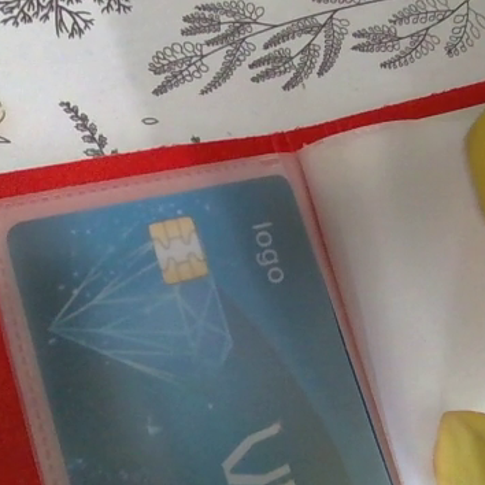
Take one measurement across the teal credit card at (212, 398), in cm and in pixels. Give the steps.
Physical span ~ 5.3 cm
Endpoints: (55, 431), (353, 370)
Span in pixels = sqrt((353 - 55)**2 + (431 - 370)**2) = 304 px
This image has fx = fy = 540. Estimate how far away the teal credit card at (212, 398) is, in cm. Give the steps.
Depth = focal length * physical span / span in pixels = 540 * 5.3 / 304 = 9.4 cm
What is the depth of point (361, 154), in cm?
10.9
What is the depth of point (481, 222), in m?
0.11
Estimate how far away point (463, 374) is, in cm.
10.2
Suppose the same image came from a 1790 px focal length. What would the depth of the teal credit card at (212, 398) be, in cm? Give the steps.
Depth = focal length * physical span / span in pixels = 1790 * 5.3 / 304 = 31.2 cm
